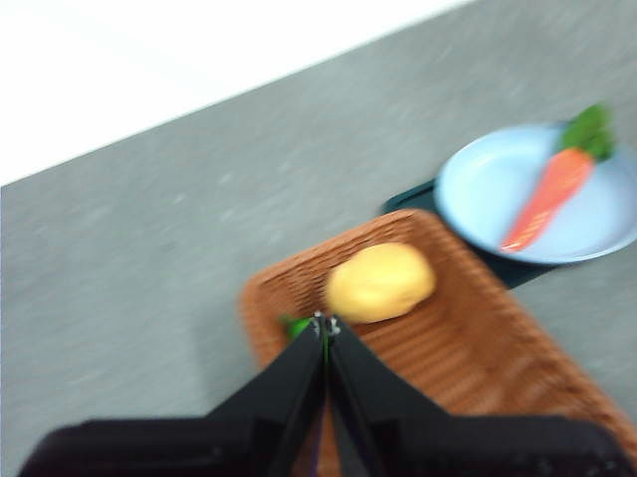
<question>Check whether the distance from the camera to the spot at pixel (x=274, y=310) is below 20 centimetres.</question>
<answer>no</answer>
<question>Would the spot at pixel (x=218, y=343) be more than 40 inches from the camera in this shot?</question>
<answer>no</answer>
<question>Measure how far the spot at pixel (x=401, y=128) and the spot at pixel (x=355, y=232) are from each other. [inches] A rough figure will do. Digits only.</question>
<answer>10</answer>
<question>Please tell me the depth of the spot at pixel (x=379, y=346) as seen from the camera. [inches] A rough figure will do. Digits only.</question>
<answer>16</answer>
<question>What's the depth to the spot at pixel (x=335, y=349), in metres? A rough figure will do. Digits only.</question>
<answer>0.11</answer>
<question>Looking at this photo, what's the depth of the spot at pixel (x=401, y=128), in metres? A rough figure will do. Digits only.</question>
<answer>0.62</answer>
